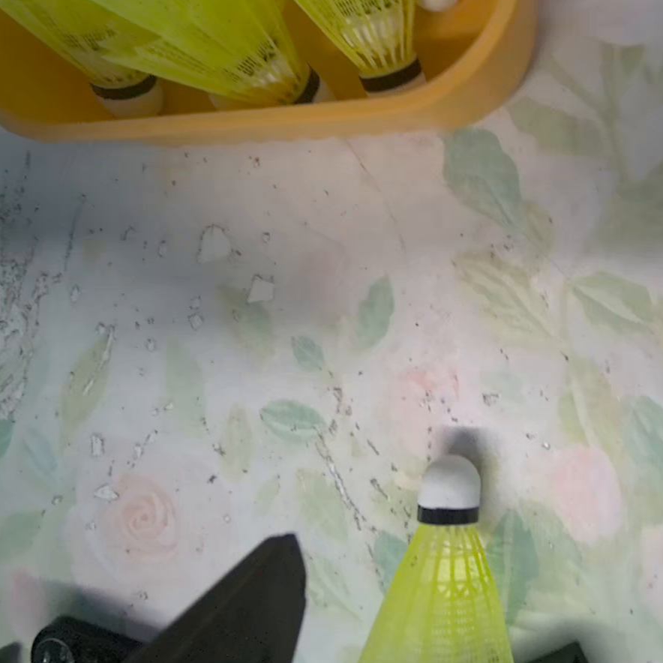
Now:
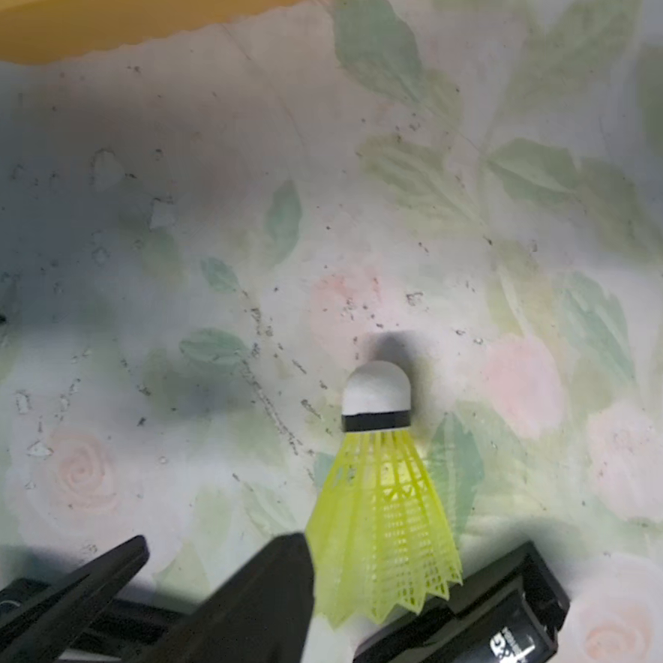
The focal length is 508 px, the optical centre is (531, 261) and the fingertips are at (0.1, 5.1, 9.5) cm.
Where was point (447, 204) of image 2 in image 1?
[530, 319]
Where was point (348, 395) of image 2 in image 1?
[427, 488]
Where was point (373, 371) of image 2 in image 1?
[451, 467]
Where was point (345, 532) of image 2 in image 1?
[421, 626]
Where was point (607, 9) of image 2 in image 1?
out of view
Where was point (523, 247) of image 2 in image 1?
[596, 366]
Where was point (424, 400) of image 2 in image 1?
[490, 495]
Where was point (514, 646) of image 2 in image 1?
out of view
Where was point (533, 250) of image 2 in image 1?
[606, 371]
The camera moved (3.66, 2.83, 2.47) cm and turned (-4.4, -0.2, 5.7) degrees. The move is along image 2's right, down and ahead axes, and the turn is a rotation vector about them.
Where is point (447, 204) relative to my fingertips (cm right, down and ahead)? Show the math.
Match in image 1: (530, 319)
Lens distortion: small
Without the rotation = (530, 319) rotated by (4.4, 0.2, -5.7) degrees = (536, 280)
Disparity in x = 536 - 447 = 89 px
Pixels from centre = 536 - 531 = 5 px
Depth = (focal length · move right - pixels from centre · move ahead) / disparity = (508 · 3.66 - 5 · 2.47) / 89 = (1859.28 - 12.35) / 89 = 1846.93 / 89 = 20.8 cm
Right of the camera = (x - centre x) · depth / focal length = (447 - 531) · 20.8 / 508 = -3.4 cm
Down from the camera = (y - centre y) · depth / focal length = (204 - 261) · 20.8 / 508 = -2.3 cm
From the fingertips = (right, down, depth) - fingertips = (-3.4, -2.3, 20.8) - (0.1, 5.1, 9.5) = (-3.5, -7.4, 11.3) cm
Is that point where the fingertips would close? no
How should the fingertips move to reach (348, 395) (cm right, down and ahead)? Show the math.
Match in image 1: (427, 488)
Lens distortion: small
Without the rotation = (427, 488) rotated by (4.4, 0.2, -5.7) degrees = (452, 451)
Disparity in x = 452 - 348 = 104 px
Pixels from centre = 452 - 531 = -79 px
Depth = (focal length · move right - pixels from centre · move ahead) / disparity = (508 · 3.66 - (-79) · 2.47) / 104 = (1859.28 - (-195.13)) / 104 = 2054.41 / 104 = 19.8 cm
Right of the camera ≈ -7.2 cm
Down from the camera ≈ 4.9 cm
From the fingertips = (right, down, depth) - fingertips = (-7.2, 4.9, 19.8) - (0.1, 5.1, 9.5) = (-7.3, -0.2, 10.3) cm
Is that point where the fingertips would close? no
